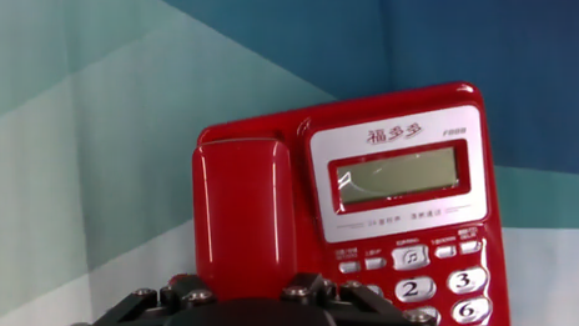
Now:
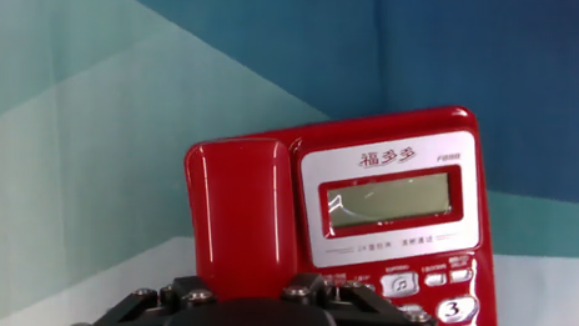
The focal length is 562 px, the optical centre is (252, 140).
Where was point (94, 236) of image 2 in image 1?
[112, 222]
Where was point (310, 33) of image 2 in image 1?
[315, 17]
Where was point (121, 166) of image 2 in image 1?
[136, 153]
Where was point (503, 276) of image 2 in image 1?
[512, 248]
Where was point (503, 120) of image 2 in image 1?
[508, 96]
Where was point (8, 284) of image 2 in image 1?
[31, 270]
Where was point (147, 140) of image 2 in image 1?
[161, 127]
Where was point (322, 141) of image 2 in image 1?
[330, 120]
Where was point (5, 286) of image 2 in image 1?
[29, 272]
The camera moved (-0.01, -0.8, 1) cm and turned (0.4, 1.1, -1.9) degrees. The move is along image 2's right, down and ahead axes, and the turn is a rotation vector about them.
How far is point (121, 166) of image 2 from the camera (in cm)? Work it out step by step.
In image 1: (136, 153)
Lens distortion: small
Corrected for the turn = (136, 153) rotated by (-0.4, -1.1, 1.9) degrees = (124, 153)
Shift in y = 153 - 166 = -13 px
Pixels from centre = 153 - 140 = 13 px
Depth = (focal length * move down - pixels from centre * move ahead) / shift = (562 * (-0.8) - 13 * 1) / (-13) = (-449.6 - 13) / (-13) = -462.6 / (-13) = 35.6 cm
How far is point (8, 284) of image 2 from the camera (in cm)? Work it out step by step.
In image 1: (31, 270)
Lens distortion: small
Corrected for the turn = (31, 270) rotated by (-0.4, -1.1, 1.9) degrees = (14, 268)
Shift in y = 268 - 284 = -16 px
Pixels from centre = 268 - 140 = 128 px
Depth = (focal length * move down - pixels from centre * move ahead) / shift = (562 * (-0.8) - 128 * 1) / (-16) = (-449.6 - 128) / (-16) = -577.6 / (-16) = 36.1 cm
